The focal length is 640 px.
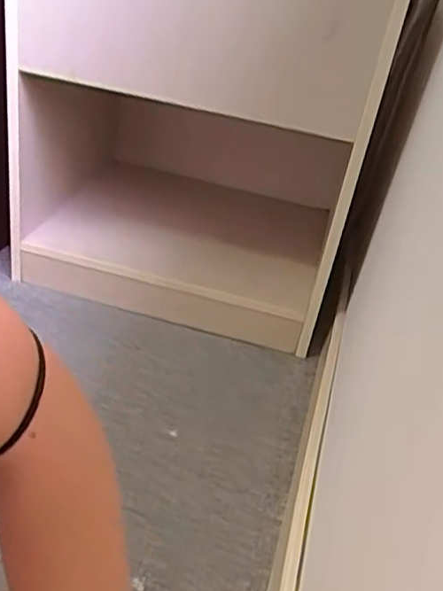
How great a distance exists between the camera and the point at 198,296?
1.051 meters

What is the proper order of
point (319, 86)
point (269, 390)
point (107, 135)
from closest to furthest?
point (319, 86)
point (269, 390)
point (107, 135)

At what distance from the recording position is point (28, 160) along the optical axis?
1085mm

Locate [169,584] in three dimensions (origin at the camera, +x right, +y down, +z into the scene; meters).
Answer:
(-0.054, 0.302, 0.652)

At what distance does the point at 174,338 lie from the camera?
42.09 inches

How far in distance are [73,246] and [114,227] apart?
209 mm

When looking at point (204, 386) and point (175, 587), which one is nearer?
point (175, 587)

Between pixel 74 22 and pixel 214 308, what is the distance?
0.488 metres

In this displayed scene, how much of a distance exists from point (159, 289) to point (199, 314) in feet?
0.261

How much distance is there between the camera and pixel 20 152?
3.502ft

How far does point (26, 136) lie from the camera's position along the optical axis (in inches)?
41.70

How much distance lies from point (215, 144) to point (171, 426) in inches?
23.47

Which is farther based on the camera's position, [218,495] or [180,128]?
[180,128]

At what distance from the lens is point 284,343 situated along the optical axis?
104.9cm

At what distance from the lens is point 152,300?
109.2 cm

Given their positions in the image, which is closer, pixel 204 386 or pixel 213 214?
pixel 204 386

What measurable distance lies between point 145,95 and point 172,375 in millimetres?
412

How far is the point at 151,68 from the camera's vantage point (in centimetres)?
97.3

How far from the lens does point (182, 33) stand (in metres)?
0.922

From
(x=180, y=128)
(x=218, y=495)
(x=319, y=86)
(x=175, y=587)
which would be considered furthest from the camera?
(x=180, y=128)

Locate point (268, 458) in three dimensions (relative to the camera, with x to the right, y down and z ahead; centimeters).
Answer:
(6.2, 21.3, 83.0)

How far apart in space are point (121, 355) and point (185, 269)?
0.307 metres

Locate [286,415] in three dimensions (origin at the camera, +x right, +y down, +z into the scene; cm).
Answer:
(9.4, 17.4, 92.6)
